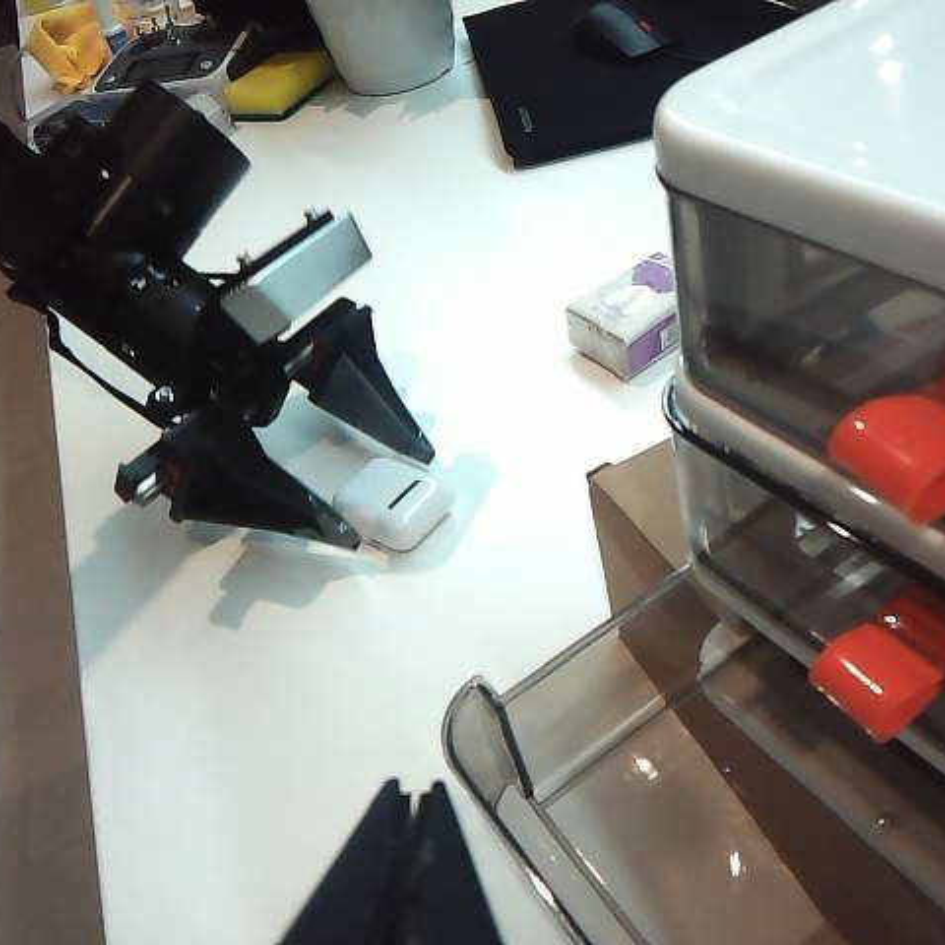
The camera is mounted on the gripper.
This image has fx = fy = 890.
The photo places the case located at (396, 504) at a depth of 430 millimetres.
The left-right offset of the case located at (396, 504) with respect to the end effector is 48 millimetres to the left.
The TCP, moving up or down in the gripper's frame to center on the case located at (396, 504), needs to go 158 millimetres down.
